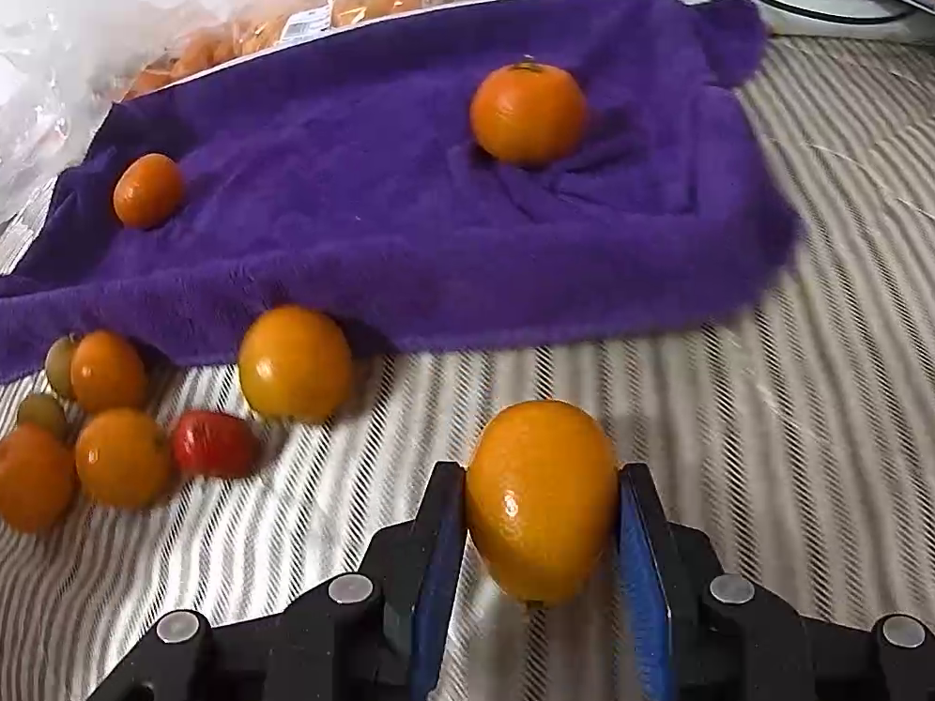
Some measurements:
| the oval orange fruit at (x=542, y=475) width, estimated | 2.8 cm |
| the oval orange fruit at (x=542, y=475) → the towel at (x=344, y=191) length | 17.6 cm |
